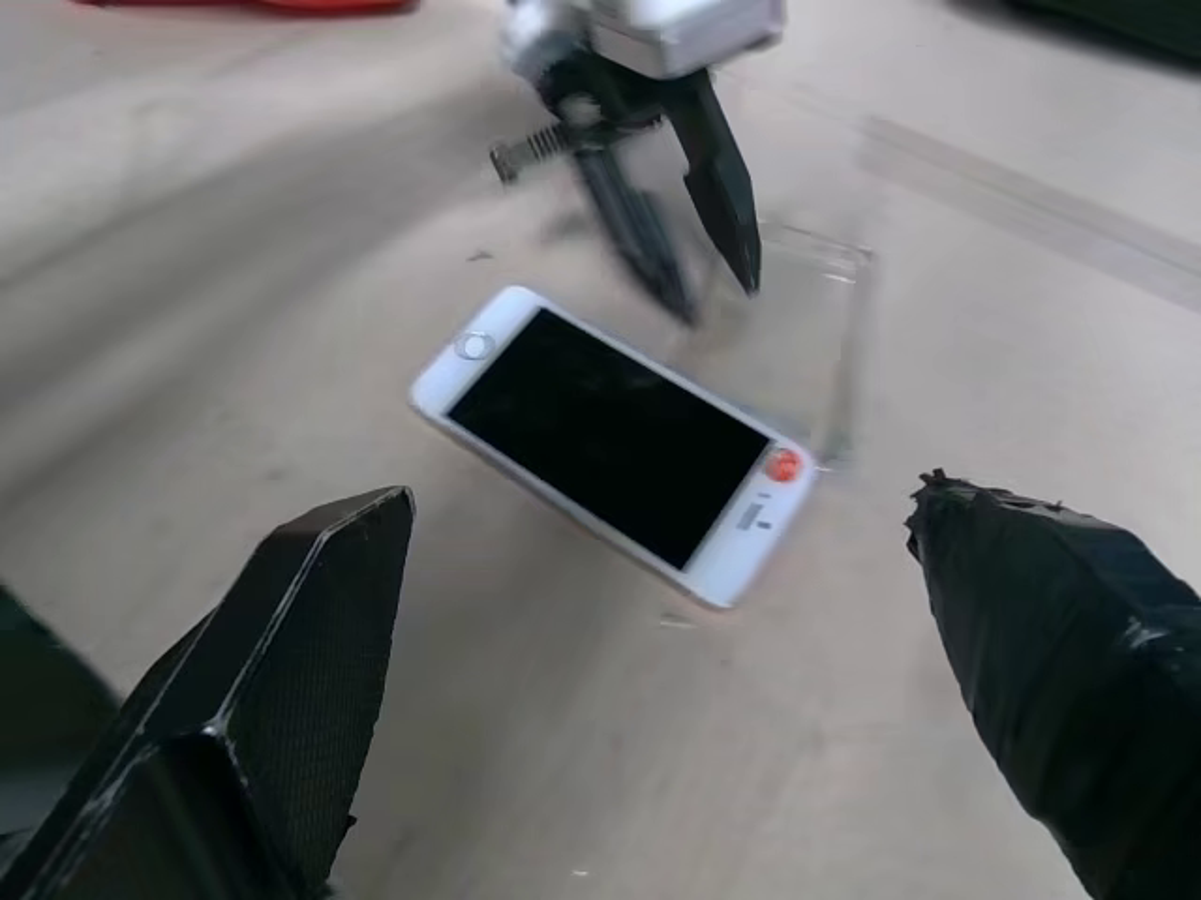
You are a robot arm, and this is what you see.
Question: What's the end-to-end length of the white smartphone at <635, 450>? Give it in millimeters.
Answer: 125

